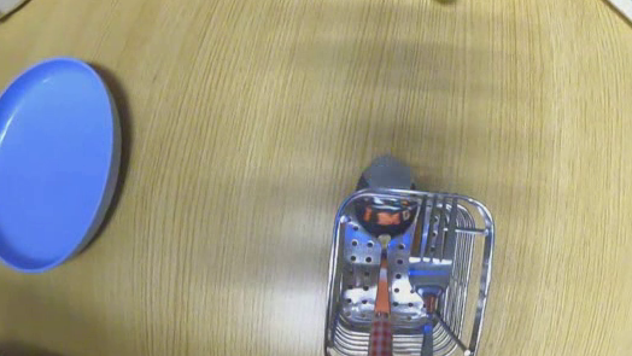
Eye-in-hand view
[request] Is pixel (46, 246) further away from the camera than pixel (610, 249)?
[reply] yes
[request] Say how far pixel (610, 249) is from the blue plate at (44, 163). Tell me briefly.
[reply] The direct distance between pixel (610, 249) and the blue plate at (44, 163) works out to 519 millimetres.
[request] How far does the blue plate at (44, 163) lie from the point of view of this shot? Tell me briefly.
[reply] The blue plate at (44, 163) sits 321 millimetres from the camera.
[request] Report the depth value at pixel (92, 275). Tell me briefly.
[reply] The camera is separated from pixel (92, 275) by 311 millimetres.
[request] What's the camera depth reading for pixel (232, 202)? Tell me briefly.
[reply] Pixel (232, 202) appears at a camera distance of 298 millimetres.
[request] how far away is pixel (358, 147) from the camera in this shot
Tell me briefly.
[reply] The camera sees pixel (358, 147) at a depth of 288 millimetres.
[request] Report the depth value at pixel (597, 266). Tell me briefly.
[reply] Pixel (597, 266) sits 251 millimetres from the camera.
